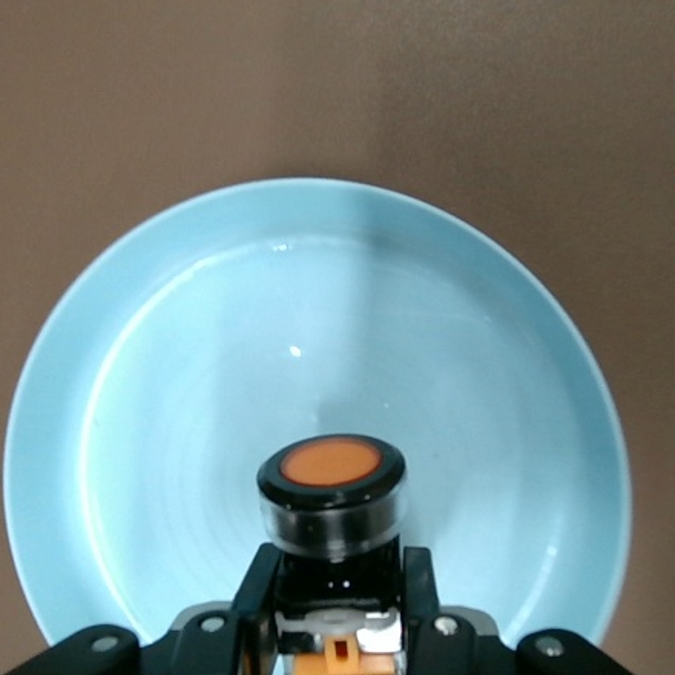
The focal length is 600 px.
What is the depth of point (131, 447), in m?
0.19
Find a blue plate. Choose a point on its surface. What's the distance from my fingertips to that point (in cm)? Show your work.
Where the fingertips would meet: at (343, 599), depth ≈ 16.4 cm
Blue plate: at (275, 313), depth ≈ 18.3 cm
Forward = object depth - fingertip depth = 18.3 - 16.4 = 1.9 cm
Right of the fingertips ≈ -2.2 cm
Down from the fingertips ≈ -8.1 cm
Total distance = √(forward² + right² + down²) = √(1.9² + (-2.2)² + (-8.1)²) = 8.6 cm
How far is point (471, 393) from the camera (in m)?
0.18
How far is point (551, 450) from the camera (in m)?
0.18
